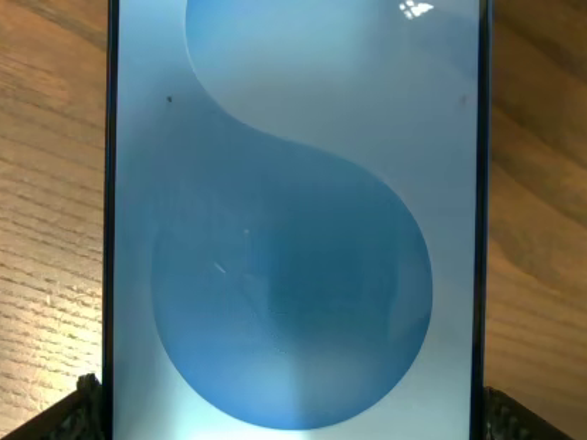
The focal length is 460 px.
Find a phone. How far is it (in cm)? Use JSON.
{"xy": [298, 107], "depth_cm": 7.8}
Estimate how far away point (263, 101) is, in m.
0.078
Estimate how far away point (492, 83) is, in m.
0.121
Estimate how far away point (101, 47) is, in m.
0.110
